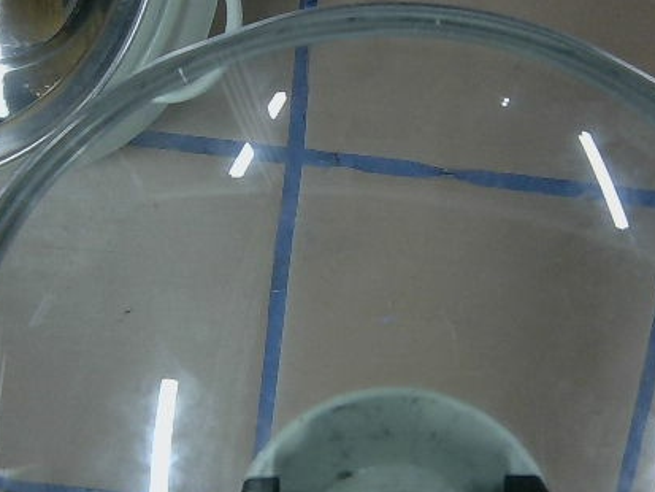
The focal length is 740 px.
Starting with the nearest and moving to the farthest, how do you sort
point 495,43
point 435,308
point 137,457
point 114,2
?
point 495,43 < point 114,2 < point 137,457 < point 435,308

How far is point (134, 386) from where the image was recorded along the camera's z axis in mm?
413

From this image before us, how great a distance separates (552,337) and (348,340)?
0.414 feet

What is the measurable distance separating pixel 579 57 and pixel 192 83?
0.318 ft

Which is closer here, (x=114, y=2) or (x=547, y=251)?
(x=114, y=2)

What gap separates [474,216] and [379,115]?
0.273 ft

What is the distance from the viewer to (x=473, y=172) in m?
0.436

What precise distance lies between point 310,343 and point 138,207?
0.133 metres

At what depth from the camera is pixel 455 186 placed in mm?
438

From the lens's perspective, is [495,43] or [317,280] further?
[317,280]

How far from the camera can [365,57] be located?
42.7cm

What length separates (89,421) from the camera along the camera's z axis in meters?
0.419

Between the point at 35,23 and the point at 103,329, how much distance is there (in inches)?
6.61

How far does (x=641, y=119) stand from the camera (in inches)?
7.36

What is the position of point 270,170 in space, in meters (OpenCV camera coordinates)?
(-0.034, -0.045, 0.442)

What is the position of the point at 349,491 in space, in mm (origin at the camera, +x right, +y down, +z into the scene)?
(4, 46, 138)

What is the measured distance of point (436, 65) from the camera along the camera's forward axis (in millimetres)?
429

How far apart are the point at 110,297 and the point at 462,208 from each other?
8.26 inches

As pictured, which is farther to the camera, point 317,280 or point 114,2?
point 317,280

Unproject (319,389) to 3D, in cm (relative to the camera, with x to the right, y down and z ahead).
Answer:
(-0.5, 9.1, 46.6)

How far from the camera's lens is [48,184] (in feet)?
0.631

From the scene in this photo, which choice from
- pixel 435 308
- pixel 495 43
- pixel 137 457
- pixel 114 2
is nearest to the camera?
pixel 495 43

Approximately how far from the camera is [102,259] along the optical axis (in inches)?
16.28
